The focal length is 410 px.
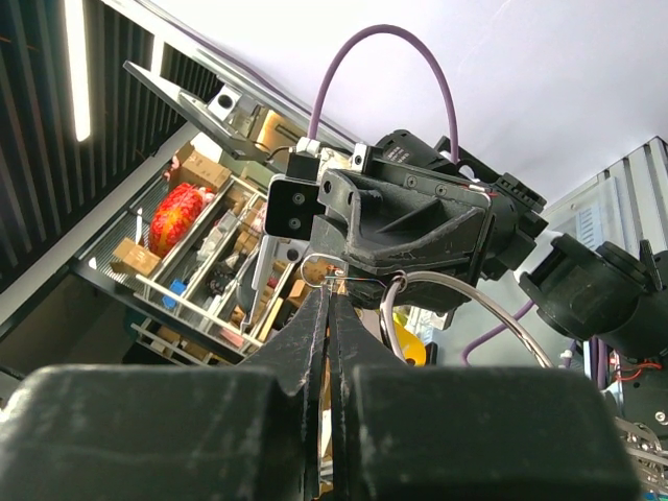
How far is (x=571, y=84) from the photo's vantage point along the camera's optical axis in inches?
21.78

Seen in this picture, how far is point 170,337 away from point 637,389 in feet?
13.473

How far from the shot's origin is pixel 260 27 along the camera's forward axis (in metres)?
0.624

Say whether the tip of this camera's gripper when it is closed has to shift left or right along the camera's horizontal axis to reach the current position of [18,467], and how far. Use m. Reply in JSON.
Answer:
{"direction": "left", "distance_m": 0.020}

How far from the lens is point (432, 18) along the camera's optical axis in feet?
1.782

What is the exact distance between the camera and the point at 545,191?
694mm

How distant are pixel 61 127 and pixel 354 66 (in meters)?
2.949

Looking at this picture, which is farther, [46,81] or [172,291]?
[172,291]

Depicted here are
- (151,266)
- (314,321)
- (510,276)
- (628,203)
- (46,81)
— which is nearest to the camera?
(314,321)

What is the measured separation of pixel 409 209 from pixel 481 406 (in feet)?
0.612

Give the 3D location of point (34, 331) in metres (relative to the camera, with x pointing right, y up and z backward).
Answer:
(-2.594, -0.701, -3.489)

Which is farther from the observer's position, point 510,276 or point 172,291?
point 172,291

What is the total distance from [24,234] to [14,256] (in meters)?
0.207

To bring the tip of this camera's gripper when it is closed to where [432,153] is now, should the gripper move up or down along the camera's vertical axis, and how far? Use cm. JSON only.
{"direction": "up", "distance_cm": 8.9}

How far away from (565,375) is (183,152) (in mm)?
4253

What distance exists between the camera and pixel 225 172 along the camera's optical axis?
13.126ft

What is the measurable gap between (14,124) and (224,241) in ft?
5.714

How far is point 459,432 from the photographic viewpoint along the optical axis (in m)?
0.031

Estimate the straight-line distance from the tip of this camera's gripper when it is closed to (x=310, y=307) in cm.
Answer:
2.9

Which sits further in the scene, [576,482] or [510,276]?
[510,276]

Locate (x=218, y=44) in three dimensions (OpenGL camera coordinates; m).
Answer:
(-0.193, 0.339, -0.668)

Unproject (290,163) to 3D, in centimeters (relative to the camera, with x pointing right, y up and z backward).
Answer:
(-3.0, 5.9, -27.6)

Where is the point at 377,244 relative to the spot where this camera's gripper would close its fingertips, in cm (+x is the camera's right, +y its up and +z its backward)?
(1.9, 2.0, -1.4)

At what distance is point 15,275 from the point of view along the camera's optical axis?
3.313 m

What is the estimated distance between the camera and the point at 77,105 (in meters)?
2.709

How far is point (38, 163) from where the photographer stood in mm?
2822

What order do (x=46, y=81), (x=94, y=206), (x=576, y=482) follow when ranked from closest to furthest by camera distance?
(x=576, y=482) → (x=46, y=81) → (x=94, y=206)
